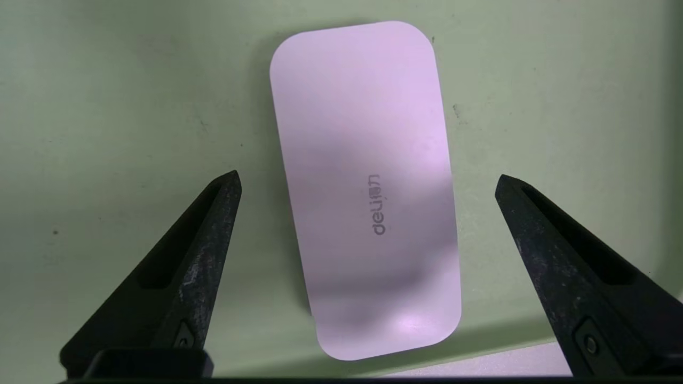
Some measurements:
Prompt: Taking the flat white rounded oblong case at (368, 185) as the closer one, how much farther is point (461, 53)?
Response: 1.1in.

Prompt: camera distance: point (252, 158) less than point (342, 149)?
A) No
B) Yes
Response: A)

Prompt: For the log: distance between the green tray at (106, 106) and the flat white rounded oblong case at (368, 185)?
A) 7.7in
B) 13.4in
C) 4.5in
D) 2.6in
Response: C)

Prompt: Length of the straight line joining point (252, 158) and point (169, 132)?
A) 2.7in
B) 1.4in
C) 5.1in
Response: B)

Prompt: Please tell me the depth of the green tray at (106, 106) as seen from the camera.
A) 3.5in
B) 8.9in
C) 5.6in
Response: C)

